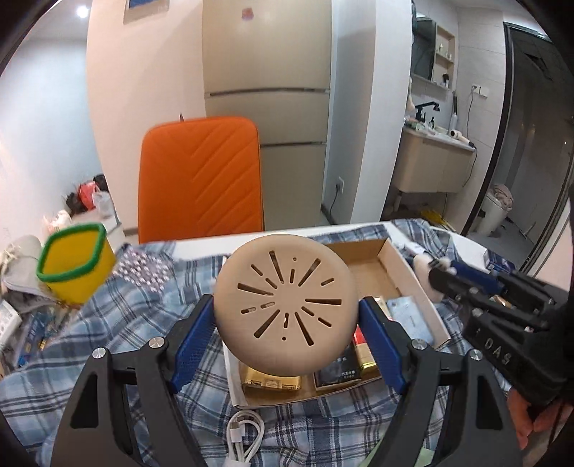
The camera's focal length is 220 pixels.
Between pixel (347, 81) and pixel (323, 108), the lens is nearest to pixel (323, 108).
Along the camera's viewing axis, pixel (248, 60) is 24.5 inches out.
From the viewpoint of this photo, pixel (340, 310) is 4.2 inches away.
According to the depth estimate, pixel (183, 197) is 20.3 inches from the camera.
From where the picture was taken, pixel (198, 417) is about 5.7 inches away.
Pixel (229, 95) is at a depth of 27.6 inches.
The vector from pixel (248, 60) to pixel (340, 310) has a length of 35.3 inches.
